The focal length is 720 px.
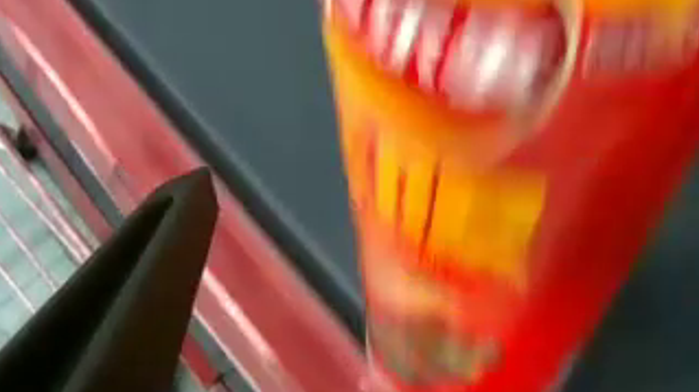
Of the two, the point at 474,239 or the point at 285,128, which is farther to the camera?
the point at 285,128

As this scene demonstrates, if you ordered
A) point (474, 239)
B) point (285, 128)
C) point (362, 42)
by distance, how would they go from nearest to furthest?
point (362, 42)
point (474, 239)
point (285, 128)

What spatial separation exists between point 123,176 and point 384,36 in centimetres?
26.0

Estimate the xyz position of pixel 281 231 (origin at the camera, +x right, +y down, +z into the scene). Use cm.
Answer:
(-2.2, 1.2, 25.0)

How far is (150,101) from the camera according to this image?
291 millimetres

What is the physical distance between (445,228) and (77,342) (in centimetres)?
5.1

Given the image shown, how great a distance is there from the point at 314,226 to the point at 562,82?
6.99 inches

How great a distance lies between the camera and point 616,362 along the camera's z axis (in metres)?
0.217

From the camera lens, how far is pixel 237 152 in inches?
10.58

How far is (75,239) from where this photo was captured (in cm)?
126.9

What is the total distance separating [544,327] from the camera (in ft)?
0.439

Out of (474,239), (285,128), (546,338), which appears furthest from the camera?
(285,128)

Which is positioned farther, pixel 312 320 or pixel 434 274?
pixel 312 320

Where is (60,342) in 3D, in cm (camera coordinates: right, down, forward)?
(-3.3, 1.7, 8.8)

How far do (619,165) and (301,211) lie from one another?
0.171 meters

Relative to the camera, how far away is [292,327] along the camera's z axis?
0.776 feet

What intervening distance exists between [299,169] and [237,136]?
0.091 ft

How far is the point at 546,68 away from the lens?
0.074 meters

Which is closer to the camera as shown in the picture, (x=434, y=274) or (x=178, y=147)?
(x=434, y=274)

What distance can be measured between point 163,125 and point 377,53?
21.8 centimetres

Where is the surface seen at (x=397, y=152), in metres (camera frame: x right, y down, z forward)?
(0.007, -0.006, 0.098)

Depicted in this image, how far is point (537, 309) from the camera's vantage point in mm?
126

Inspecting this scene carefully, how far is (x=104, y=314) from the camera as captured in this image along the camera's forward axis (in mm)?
93
